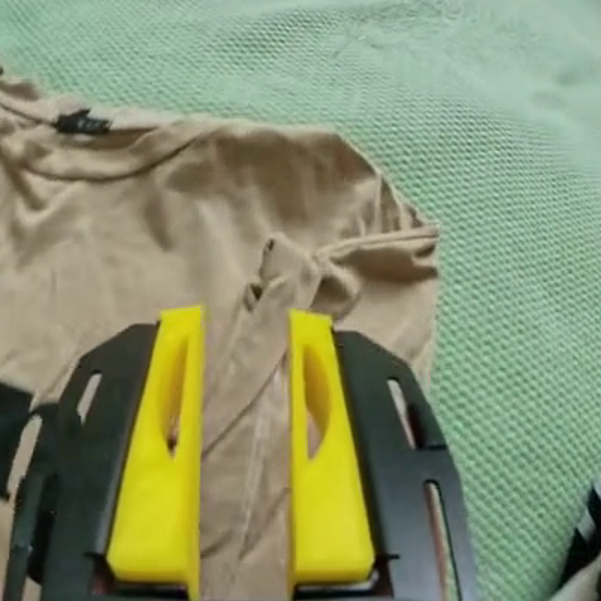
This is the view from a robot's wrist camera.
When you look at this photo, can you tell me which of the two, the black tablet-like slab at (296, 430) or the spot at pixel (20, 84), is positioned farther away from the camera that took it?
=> I don't see the black tablet-like slab anywhere in the frame.
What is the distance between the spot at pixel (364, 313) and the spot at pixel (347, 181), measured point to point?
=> 0.079 m
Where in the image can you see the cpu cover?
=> The camera can't see the cpu cover from here.
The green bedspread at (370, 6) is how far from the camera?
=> 0.349 m
